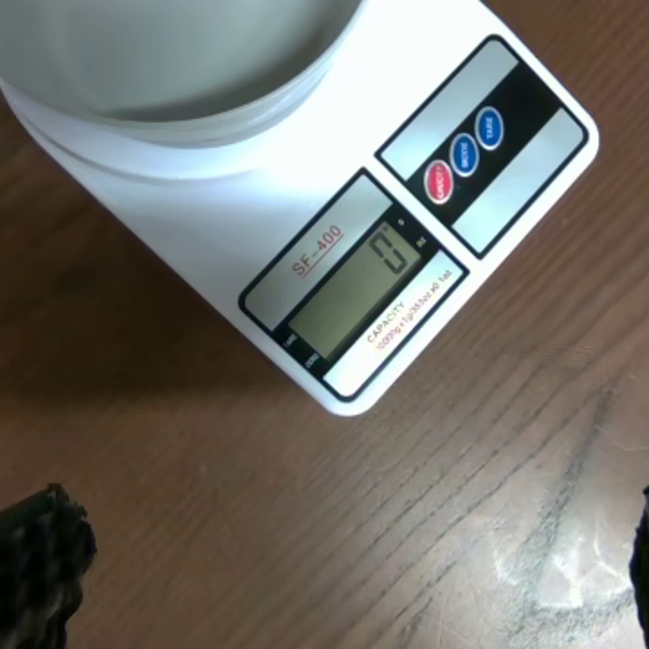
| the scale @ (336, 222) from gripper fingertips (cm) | 13.7 |
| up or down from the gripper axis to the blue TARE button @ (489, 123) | up |
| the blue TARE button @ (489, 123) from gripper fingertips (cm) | 17.3 |
